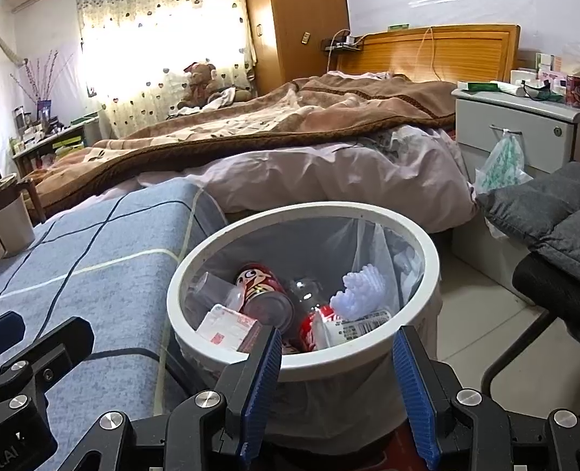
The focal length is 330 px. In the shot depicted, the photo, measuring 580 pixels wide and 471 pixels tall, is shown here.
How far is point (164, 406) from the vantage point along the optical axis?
0.647 ft

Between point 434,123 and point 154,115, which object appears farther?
point 154,115

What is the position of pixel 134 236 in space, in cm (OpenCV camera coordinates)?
(-20.3, -0.1, 40.2)

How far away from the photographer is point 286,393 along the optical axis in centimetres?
20.5

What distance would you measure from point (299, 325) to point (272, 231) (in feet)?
0.388

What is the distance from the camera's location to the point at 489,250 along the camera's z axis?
2.921ft

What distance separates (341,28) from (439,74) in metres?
1.111

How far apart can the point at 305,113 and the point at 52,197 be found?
2.738 ft

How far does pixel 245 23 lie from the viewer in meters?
2.410

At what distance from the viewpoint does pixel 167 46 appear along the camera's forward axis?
2383 millimetres

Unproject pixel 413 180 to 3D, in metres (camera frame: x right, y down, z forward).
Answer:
(0.324, -0.150, 0.837)

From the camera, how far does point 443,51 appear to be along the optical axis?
1206 mm

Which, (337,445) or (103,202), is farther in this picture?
(103,202)

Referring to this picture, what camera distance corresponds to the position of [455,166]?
0.832 meters

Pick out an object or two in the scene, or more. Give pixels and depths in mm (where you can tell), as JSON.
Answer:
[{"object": "white nightstand", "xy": [527, 133], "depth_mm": 629}, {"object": "round white trash bin", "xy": [432, 261], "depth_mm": 248}, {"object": "red cartoon can", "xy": [264, 289], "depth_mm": 302}, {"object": "clear plastic cup", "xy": [209, 289]}]

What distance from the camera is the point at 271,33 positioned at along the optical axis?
2.014 meters

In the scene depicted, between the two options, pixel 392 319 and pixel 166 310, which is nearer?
pixel 392 319

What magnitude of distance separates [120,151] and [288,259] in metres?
1.436
